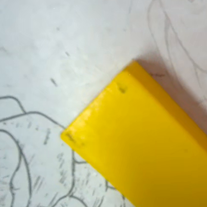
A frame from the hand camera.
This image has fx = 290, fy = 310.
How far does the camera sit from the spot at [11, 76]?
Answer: I'd say 113 millimeters.
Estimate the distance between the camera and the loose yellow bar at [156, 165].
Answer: Around 91 millimeters.
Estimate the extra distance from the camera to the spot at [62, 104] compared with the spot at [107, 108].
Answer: It's 21 millimeters deeper.
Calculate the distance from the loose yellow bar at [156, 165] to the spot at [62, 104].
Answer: 40 millimeters or so.
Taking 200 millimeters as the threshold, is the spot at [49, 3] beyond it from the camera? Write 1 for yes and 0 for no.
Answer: 0
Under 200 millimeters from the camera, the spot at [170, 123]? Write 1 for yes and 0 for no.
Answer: 1
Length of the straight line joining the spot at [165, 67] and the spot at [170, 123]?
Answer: They're about 20 millimeters apart.
